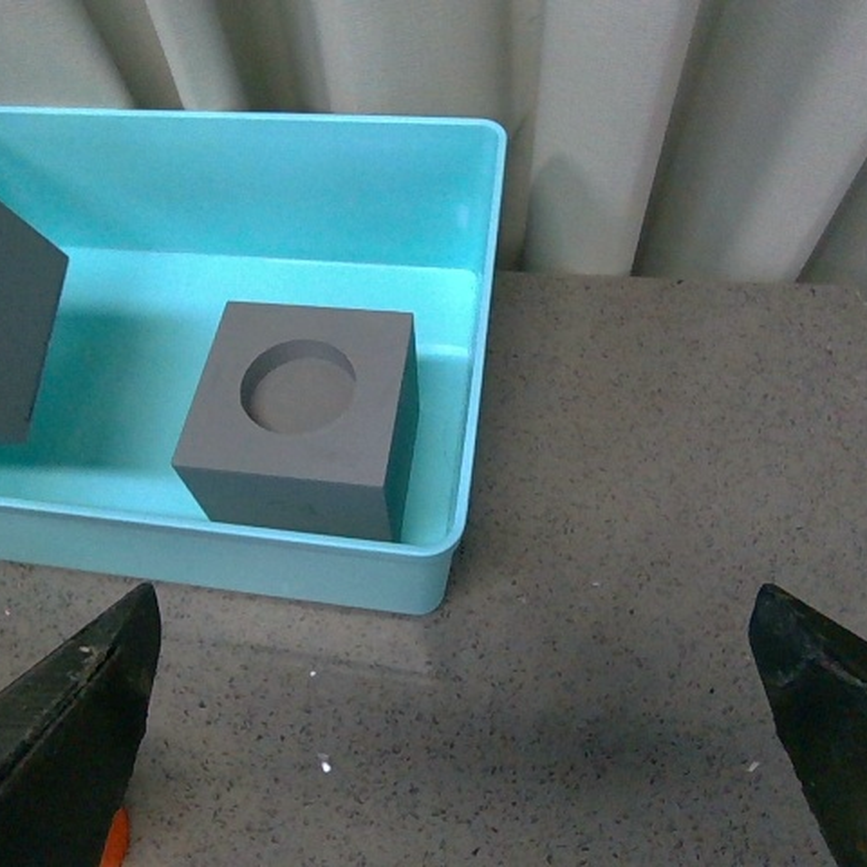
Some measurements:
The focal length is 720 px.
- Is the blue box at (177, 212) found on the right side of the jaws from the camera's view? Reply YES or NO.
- NO.
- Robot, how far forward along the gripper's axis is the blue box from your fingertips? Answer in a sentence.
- I'd say 0.375 meters.
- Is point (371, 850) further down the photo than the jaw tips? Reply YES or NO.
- YES.
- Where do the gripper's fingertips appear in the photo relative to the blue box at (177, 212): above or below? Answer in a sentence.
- The gripper's fingertips appear below the blue box at (177, 212) in the photo.
